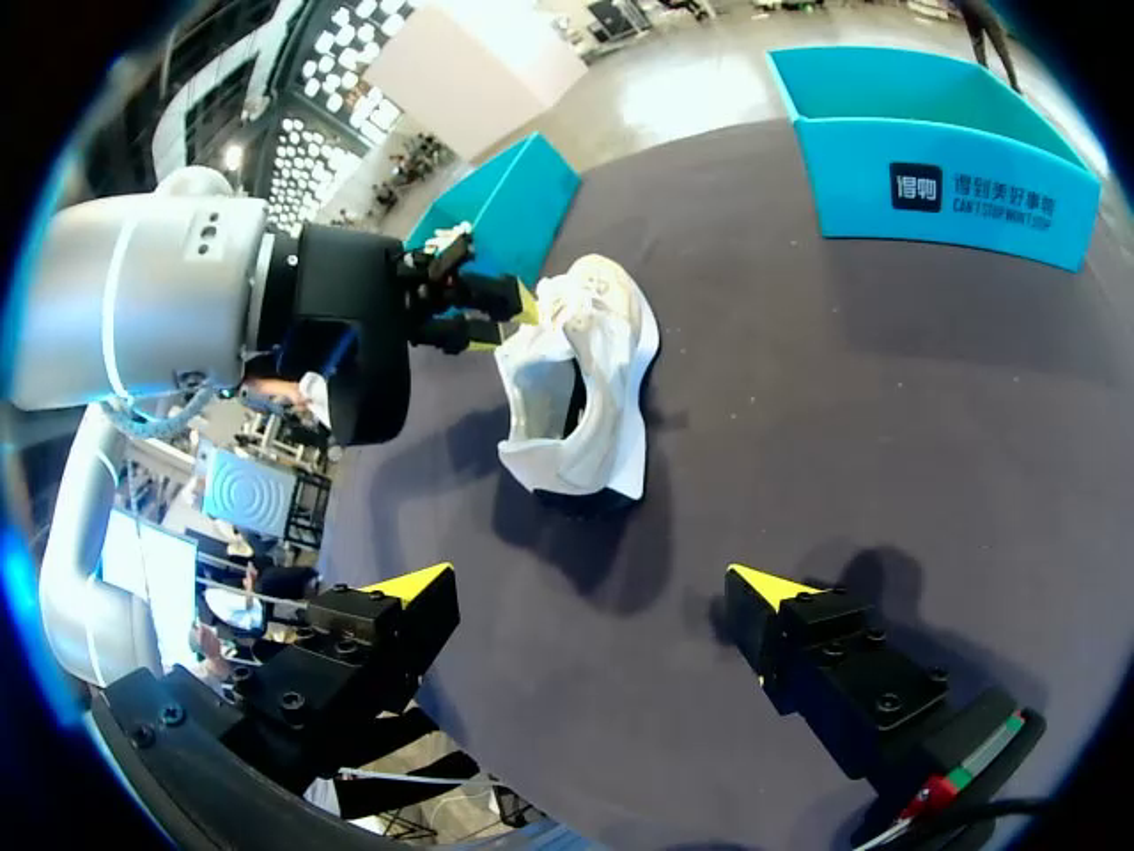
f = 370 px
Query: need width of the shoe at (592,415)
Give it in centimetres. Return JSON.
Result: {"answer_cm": 12.9}
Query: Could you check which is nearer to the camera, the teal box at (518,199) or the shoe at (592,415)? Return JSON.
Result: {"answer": "shoe"}
